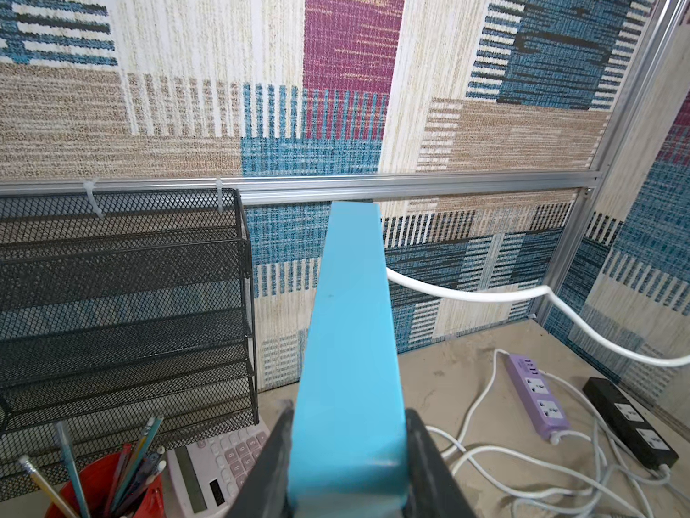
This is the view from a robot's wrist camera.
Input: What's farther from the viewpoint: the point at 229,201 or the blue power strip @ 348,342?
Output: point at 229,201
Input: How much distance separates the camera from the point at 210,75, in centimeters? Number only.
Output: 34.2
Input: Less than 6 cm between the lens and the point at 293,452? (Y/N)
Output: N
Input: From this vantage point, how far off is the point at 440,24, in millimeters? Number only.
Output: 415
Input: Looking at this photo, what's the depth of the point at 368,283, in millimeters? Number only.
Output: 132
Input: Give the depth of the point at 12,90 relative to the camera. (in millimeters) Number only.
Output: 291
